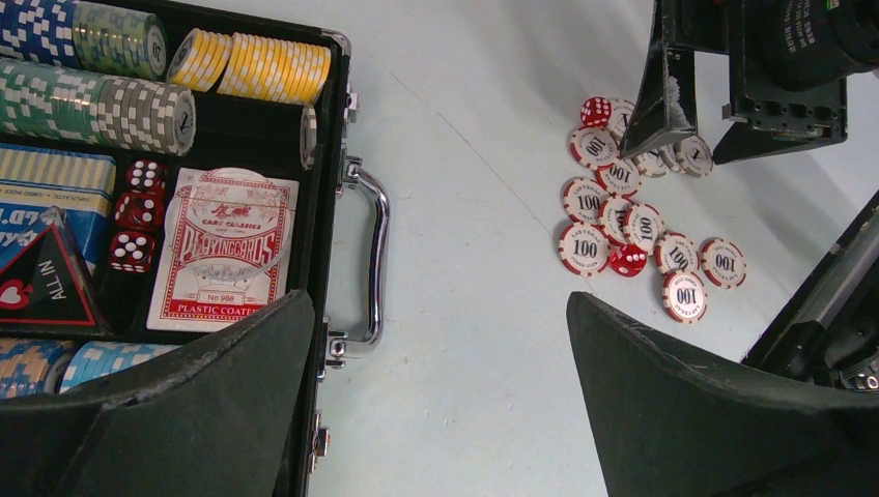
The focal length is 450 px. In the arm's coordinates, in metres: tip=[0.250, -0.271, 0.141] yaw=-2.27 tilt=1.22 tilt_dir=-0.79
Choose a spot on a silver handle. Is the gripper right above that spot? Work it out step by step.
Silver handle: pixel (346, 347)
Where the gripper would land: (389, 346)
Error right in the image ≈ -0.026 m
Error up in the image ≈ -0.002 m
Image right, in the arm's axes = (cos(yaw), sin(yaw)) = (cos(-2.27), sin(-2.27)) = (-0.644, -0.765)
Image up, in the arm's axes = (-sin(yaw), cos(yaw)) = (0.765, -0.644)
Move = error right × image right + error up × image up = -0.026 × (-0.644, -0.765) + (-0.002) × (0.765, -0.644) = (0.015, 0.021) m
Goal = tip + move = (0.250, -0.271) + (0.015, 0.021) = (0.265, -0.250) m
Length of the move = √(0.015² + 0.021²) = 0.026 m
Lined up (within 0.02 m)? 0.026 ≥ 0.02, so no
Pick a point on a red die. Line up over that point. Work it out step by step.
Red die: pixel (133, 247)
Where the gripper would land: (389, 346)
Error right in the image ≈ -0.138 m
Error up in the image ≈ 0.045 m
Image right, in the arm's axes = (cos(yaw), sin(yaw)) = (cos(-2.27), sin(-2.27)) = (-0.644, -0.765)
Image up, in the arm's axes = (-sin(yaw), cos(yaw)) = (0.765, -0.644)
Move = error right × image right + error up × image up = -0.138 × (-0.644, -0.765) + 0.045 × (0.765, -0.644) = (0.123, 0.077) m
Goal = tip + move = (0.250, -0.271) + (0.123, 0.077) = (0.373, -0.194) m
Length of the move = √(0.123² + 0.077²) = 0.145 m
Lined up to begin with (within 0.02 m)? 0.145 ≥ 0.02, so no
